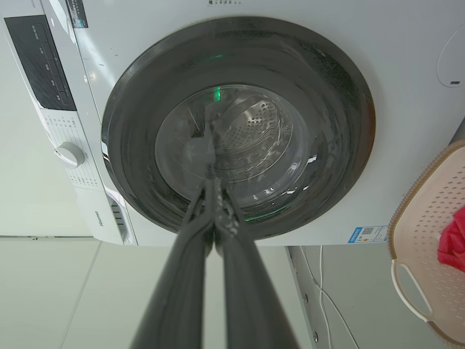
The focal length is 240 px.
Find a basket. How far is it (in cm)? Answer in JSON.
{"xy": [419, 223], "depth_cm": 49.3}
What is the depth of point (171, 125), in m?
0.44
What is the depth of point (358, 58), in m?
0.39
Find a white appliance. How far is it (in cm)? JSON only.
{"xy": [348, 78], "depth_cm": 35.8}
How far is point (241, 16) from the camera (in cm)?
34.5
